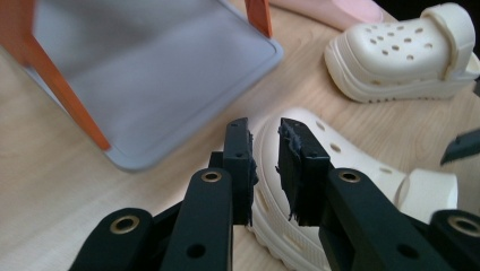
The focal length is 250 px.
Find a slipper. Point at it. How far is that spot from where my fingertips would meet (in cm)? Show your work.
Where the fingertips would meet: at (262, 139), depth ≈ 11.2 cm
Slipper: at (406, 59), depth ≈ 29.1 cm
Ahead = object depth − fingertip depth = 29.1 − 11.2 = 17.9 cm
Right of the fingertips ≈ 18.9 cm
Down from the fingertips ≈ -9.3 cm
Distance = √(ahead² + right² + down²) = √(17.9² + 18.9² + (-9.3)²) = 27.6 cm
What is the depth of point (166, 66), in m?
0.258
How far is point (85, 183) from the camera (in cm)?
19.4
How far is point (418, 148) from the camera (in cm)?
32.2
